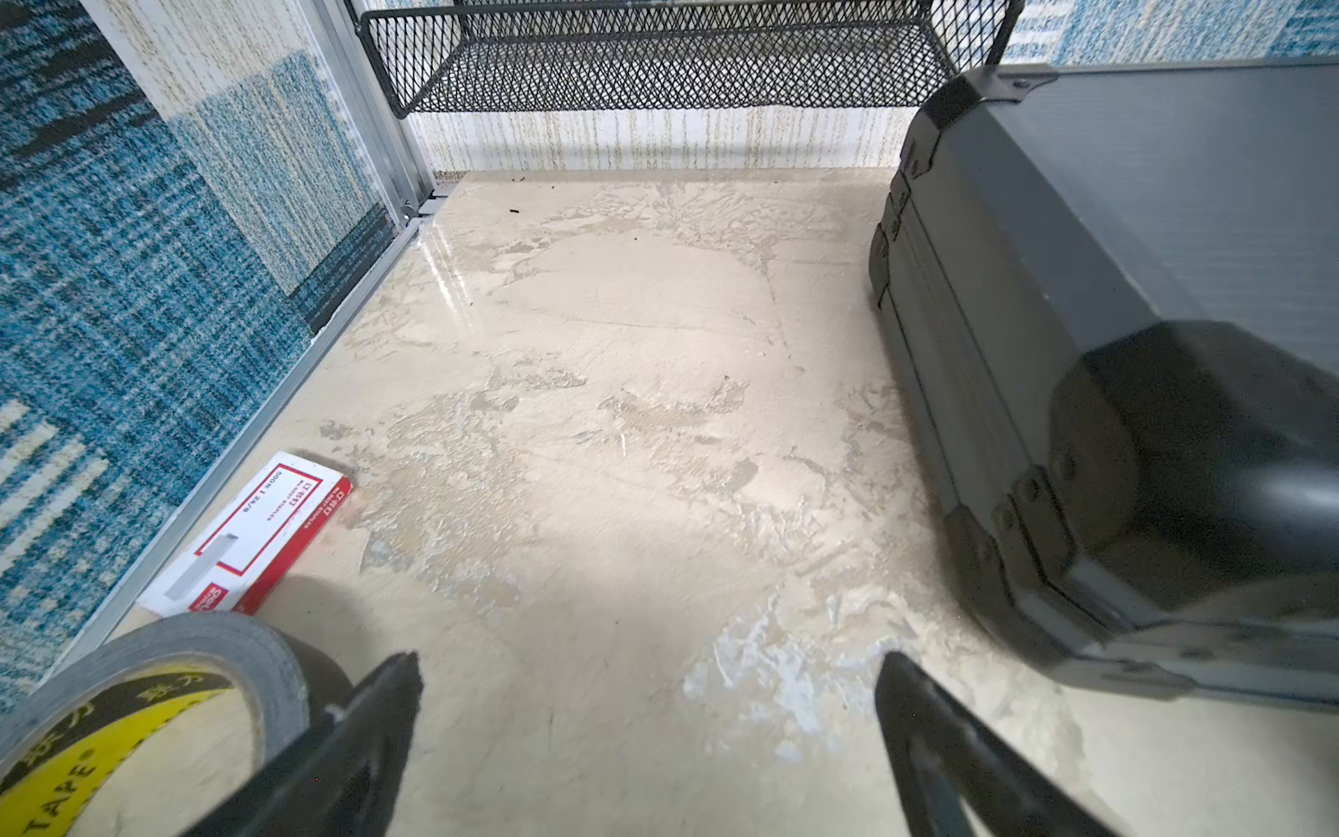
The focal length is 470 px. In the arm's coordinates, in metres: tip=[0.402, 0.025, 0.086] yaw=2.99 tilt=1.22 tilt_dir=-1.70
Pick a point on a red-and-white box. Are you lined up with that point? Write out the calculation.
Red-and-white box: pixel (252, 536)
Where the gripper would land, going straight down: (661, 741)
Gap right in the picture ≈ -0.164 m
Gap up in the picture ≈ 0.066 m
Picture right, in the arm's axes = (cos(yaw), sin(yaw)) = (cos(2.99), sin(2.99)) = (-0.989, 0.151)
Picture up, in the arm's axes = (-sin(yaw), cos(yaw)) = (-0.151, -0.989)
Move = gap right * picture right + gap up * picture up = -0.164 * (-0.989, 0.151) + 0.066 * (-0.151, -0.989) = (0.152, -0.090) m
Target = tip + move = (0.402, 0.025) + (0.152, -0.090) = (0.554, -0.065) m
Distance to move = sqrt(0.152^2 + (-0.090)^2) = 0.177 m
Lined up (within 0.02 m)? 0.177 >= 0.02, so no
